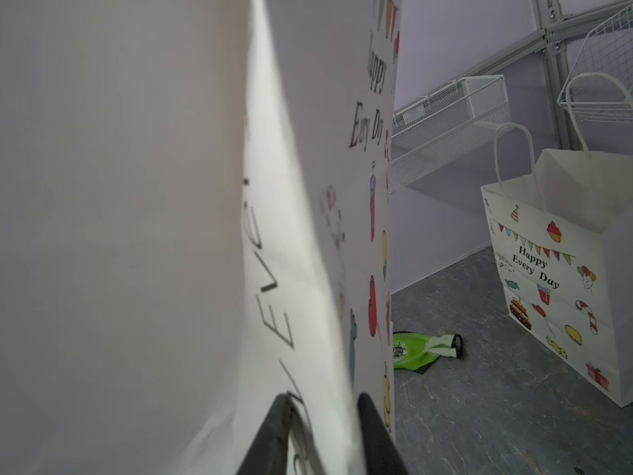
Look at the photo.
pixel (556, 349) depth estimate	0.48 m.
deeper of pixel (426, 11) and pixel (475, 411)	Pixel (426, 11).
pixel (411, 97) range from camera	0.70 m.
